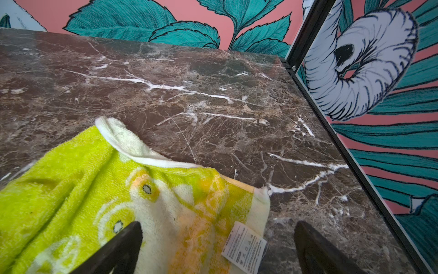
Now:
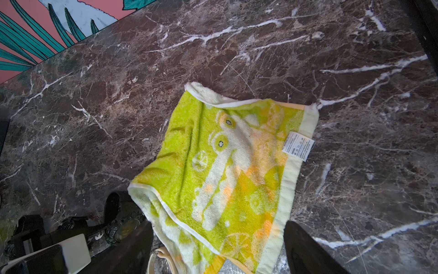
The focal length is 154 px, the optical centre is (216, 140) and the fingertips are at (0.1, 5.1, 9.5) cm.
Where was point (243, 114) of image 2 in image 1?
[173, 181]
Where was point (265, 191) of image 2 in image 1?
out of view
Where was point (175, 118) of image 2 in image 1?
[50, 161]
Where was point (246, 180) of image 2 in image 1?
out of view
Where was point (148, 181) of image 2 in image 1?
out of view
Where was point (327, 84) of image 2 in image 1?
[275, 169]
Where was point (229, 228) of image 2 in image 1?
out of view
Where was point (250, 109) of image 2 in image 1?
[186, 177]
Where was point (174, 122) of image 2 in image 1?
[43, 169]
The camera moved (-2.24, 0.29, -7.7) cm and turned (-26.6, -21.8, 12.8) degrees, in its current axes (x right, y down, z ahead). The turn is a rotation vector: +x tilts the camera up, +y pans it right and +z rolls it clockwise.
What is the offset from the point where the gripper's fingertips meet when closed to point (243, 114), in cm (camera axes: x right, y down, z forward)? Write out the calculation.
Same point in image 1: (173, 181)
Lens distortion: small
Without the rotation = (173, 181) rotated by (26.6, 21.8, -12.8) degrees = (235, 109)
Parallax in x = 235 - 243 = -8 px, too small to triangulate
Depth: about 24.2 cm
Right of the camera: about 4.2 cm
Down from the camera: about -3.9 cm
From the fingertips = (right, down, depth) - fingertips = (4.2, -3.9, 24.2) - (0.1, 5.1, 9.5) = (4.1, -9.0, 14.7) cm
Between the fingers? no
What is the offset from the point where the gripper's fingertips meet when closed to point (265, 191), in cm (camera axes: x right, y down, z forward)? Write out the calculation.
Same point in image 1: out of view, so can't triangulate
Depth: about 21.4 cm
Right of the camera: about 6.8 cm
Down from the camera: about 6.5 cm
From the fingertips = (right, down, depth) - fingertips = (6.8, 6.5, 21.4) - (0.1, 5.1, 9.5) = (6.7, 1.4, 11.9) cm
Between the fingers? no
